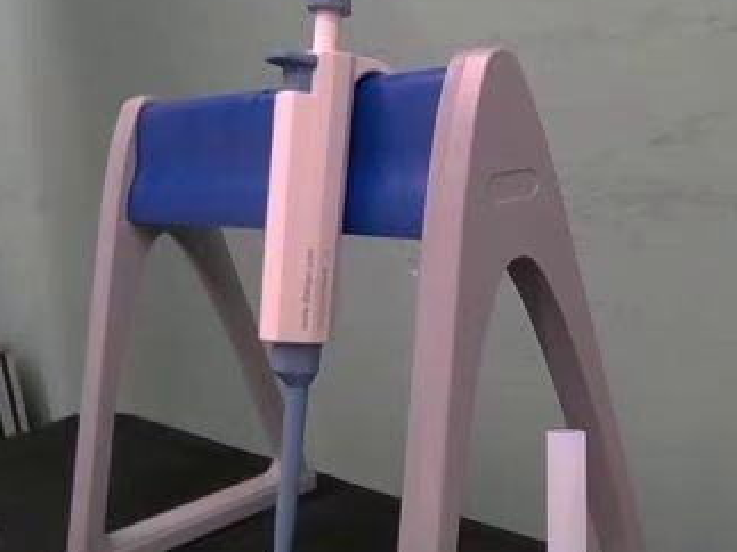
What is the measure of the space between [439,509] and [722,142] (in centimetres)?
45.9

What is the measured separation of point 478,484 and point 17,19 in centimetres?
104.1

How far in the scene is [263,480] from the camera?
2.083 ft

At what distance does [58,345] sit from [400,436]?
2.727 ft

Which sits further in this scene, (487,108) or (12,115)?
(12,115)

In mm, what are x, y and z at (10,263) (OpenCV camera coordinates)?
(-616, -22, 1676)

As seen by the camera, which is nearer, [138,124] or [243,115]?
[243,115]

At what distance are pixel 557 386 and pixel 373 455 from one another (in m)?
0.666

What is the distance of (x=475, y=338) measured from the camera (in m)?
0.336

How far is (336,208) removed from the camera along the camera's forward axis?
381mm

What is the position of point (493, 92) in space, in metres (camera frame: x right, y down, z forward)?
(0.047, -0.069, 0.333)

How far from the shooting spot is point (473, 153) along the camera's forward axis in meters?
0.328

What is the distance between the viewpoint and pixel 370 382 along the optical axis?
1.017 m

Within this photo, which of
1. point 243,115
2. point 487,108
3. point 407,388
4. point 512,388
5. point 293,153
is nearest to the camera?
point 487,108

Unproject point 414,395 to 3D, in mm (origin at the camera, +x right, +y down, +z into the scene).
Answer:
(18, 45, 341)

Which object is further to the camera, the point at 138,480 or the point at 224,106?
the point at 138,480

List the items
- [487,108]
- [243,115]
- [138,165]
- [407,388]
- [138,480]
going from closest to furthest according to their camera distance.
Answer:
[487,108], [243,115], [138,165], [138,480], [407,388]

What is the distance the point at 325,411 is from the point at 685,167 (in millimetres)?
555

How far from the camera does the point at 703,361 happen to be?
0.717 meters

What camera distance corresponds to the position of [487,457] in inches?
35.40

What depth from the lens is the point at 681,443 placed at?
750 mm

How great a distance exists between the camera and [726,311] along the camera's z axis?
2.275ft

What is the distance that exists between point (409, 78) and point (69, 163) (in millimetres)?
1169
